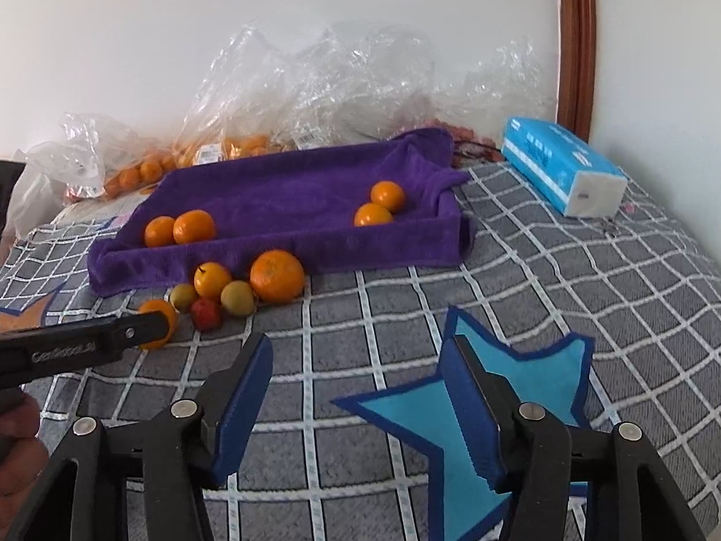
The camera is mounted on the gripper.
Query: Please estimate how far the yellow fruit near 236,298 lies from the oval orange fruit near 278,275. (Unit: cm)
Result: Estimated: 3.6 cm.
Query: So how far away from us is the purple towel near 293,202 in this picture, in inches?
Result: I'd say 15.5 in.
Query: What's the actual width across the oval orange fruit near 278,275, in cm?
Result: About 4.0 cm, judging by the image.
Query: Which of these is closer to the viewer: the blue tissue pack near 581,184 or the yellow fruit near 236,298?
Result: The closer one is the yellow fruit.
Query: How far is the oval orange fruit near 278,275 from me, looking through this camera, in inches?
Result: Roughly 10.1 in.
